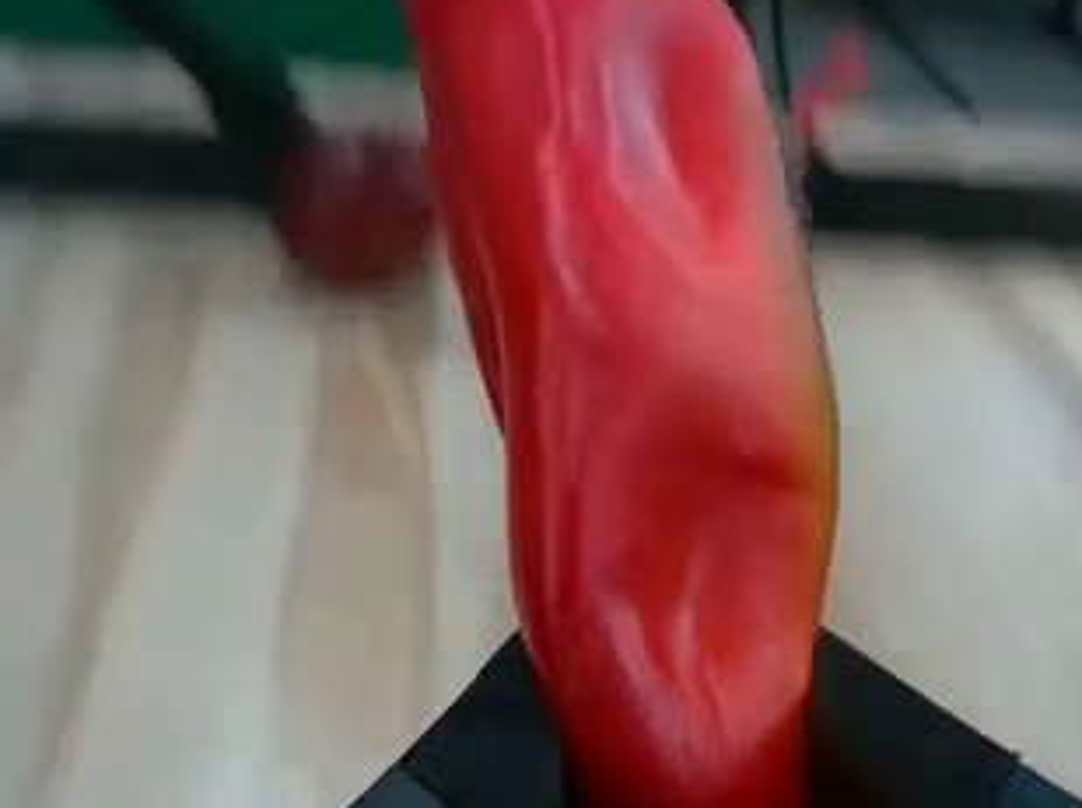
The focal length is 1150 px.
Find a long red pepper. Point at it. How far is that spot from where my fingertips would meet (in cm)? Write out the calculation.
Where the fingertips would meet: pixel (690, 682), depth ≈ 10.9 cm
Long red pepper: pixel (600, 124), depth ≈ 9.5 cm
Ahead = object depth − fingertip depth = 9.5 − 10.9 = -1.4 cm
Right of the fingertips ≈ -0.9 cm
Down from the fingertips ≈ -4.9 cm
Distance = √(ahead² + right² + down²) = √((-1.4)² + (-0.9)² + (-4.9)²) = 5.2 cm
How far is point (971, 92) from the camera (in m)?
3.22
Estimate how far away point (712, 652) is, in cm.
8.6
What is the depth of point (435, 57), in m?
0.10
